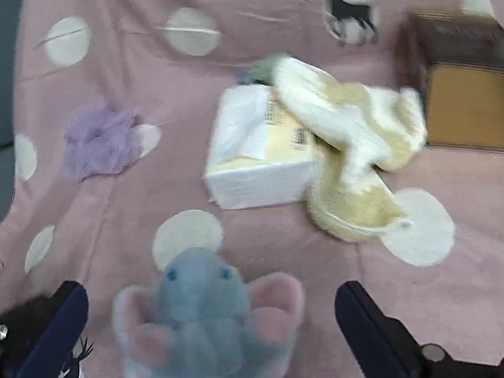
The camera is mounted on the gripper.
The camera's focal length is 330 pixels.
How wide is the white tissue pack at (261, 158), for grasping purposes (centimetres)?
9.0 cm
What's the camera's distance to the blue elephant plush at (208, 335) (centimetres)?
18.3 cm
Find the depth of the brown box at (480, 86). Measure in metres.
0.197 m
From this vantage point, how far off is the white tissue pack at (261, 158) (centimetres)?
25.3 cm
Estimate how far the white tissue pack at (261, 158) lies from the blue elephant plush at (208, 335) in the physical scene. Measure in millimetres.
139 mm
